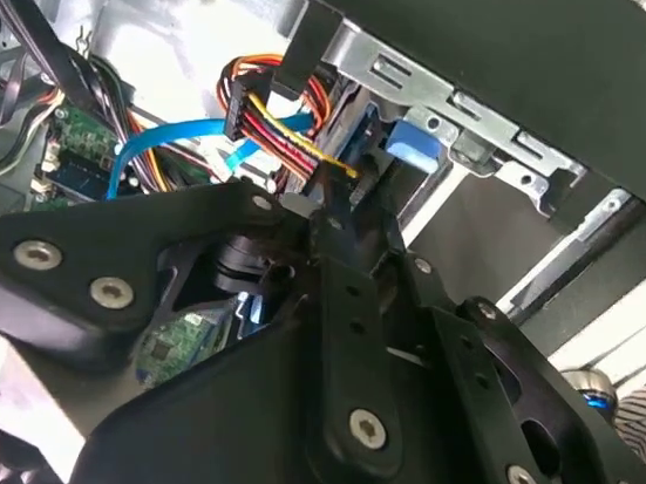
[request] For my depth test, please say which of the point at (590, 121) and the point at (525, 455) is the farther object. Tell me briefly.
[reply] That's the point at (590, 121).
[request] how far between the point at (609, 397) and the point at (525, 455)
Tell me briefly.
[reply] Approximately 41.0 centimeters.
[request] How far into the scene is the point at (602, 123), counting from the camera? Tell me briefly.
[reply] The camera is 12.1 centimeters from the point at (602, 123).
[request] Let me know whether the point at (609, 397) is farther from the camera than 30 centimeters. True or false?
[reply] true
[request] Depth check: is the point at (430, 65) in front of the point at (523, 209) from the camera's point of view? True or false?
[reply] true
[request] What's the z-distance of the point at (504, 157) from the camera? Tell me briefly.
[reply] The depth is 14.6 centimeters.
